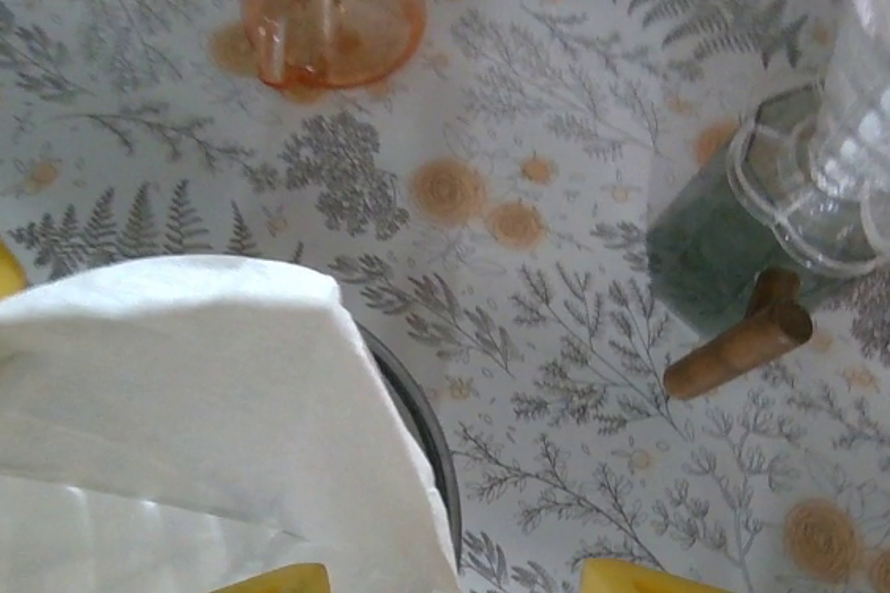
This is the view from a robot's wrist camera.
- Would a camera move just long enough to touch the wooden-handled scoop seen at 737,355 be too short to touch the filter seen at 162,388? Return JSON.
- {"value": "no"}
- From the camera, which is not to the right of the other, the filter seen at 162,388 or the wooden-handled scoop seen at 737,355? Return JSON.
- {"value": "the filter"}
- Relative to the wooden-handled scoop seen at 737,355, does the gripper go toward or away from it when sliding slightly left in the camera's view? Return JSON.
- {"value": "away from"}
